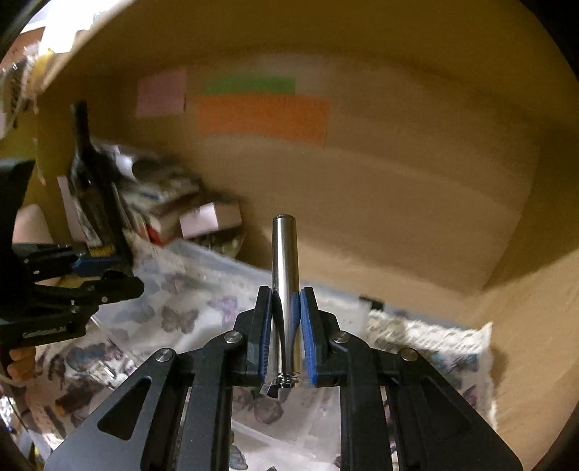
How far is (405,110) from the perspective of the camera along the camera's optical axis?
0.202 m

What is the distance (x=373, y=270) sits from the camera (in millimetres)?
325

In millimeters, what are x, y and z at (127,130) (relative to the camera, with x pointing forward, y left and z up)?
(364, 351, 247)

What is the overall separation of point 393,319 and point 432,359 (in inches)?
3.44

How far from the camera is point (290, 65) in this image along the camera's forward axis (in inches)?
8.69

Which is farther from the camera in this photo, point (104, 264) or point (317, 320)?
point (104, 264)

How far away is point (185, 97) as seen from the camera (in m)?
0.290

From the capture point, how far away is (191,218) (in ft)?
1.010

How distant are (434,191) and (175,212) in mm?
366

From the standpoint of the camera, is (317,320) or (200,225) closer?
(317,320)

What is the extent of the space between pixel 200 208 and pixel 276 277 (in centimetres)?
22.2

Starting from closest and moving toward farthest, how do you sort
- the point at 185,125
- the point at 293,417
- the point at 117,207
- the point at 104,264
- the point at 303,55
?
the point at 104,264 < the point at 293,417 < the point at 303,55 < the point at 117,207 < the point at 185,125

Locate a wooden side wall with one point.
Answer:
(536, 290)

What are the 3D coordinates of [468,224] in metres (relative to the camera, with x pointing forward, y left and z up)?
(0.231, -0.255, 0.023)

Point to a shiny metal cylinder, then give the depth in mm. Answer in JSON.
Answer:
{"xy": [286, 265], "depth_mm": 123}

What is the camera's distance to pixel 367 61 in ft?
0.612

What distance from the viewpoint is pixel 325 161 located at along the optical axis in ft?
0.903

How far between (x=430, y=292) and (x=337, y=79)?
13.44 inches

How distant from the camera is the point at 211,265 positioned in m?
0.295
